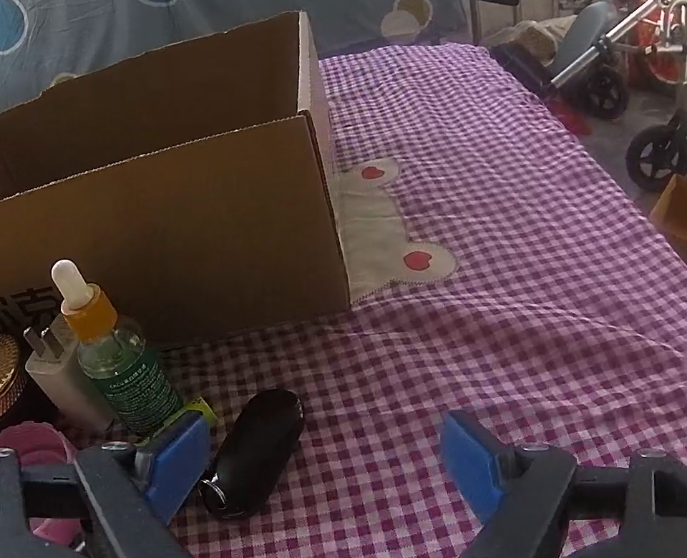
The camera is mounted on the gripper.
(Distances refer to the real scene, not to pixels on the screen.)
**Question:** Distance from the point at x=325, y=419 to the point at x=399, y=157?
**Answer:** ~22cm

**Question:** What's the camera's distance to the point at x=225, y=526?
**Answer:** ~19cm

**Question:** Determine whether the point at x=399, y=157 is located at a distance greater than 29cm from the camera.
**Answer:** yes

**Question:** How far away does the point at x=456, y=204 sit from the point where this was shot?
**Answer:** ~32cm

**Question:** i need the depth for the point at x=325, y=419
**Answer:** ~22cm

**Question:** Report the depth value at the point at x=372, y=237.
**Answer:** ~31cm

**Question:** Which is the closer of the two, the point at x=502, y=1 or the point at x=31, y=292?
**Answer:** the point at x=31, y=292

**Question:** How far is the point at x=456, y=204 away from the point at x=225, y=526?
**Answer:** ~23cm

